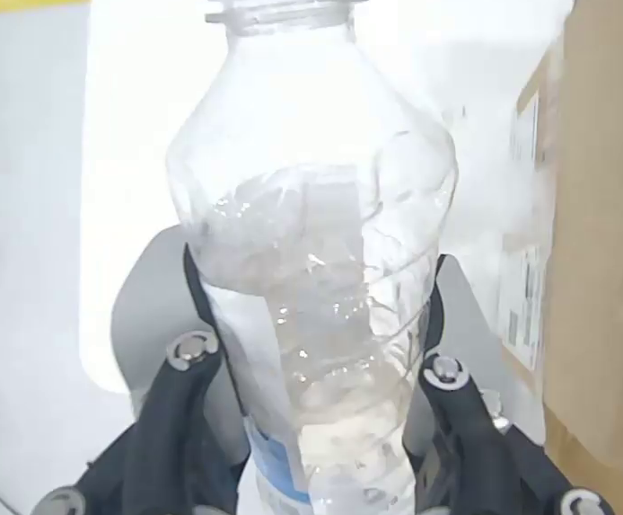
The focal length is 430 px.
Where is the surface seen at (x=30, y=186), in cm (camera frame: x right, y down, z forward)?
(-79.2, -20.0, 121.3)

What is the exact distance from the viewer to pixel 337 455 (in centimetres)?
11.7

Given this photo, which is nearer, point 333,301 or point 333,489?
point 333,301

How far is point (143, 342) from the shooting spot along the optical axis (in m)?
0.10

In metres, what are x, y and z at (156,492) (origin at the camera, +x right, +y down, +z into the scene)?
(-0.024, 0.036, 0.065)

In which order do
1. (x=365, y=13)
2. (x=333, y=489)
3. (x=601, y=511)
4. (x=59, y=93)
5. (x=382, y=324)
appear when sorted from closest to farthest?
1. (x=601, y=511)
2. (x=382, y=324)
3. (x=333, y=489)
4. (x=365, y=13)
5. (x=59, y=93)

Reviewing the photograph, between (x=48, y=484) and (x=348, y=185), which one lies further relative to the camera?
(x=48, y=484)

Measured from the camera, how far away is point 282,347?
9.3cm

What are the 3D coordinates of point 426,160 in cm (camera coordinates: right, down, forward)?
(2.3, -2.0, 8.6)

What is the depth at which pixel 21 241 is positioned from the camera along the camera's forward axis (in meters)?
1.22

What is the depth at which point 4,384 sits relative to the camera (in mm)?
1235

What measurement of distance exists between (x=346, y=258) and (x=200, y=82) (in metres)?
0.45

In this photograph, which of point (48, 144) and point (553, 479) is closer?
point (553, 479)

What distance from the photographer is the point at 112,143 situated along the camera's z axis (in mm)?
492

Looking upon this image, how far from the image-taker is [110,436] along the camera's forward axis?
117.1 centimetres

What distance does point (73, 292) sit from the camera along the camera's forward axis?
1190mm

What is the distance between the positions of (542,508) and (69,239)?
132.8 cm

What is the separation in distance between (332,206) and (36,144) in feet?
4.61

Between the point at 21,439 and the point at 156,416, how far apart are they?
149.5 cm

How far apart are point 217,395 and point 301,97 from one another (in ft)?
0.20

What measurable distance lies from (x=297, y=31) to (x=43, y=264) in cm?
135.5

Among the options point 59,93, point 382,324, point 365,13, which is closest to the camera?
point 382,324

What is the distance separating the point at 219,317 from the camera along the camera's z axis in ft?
0.32
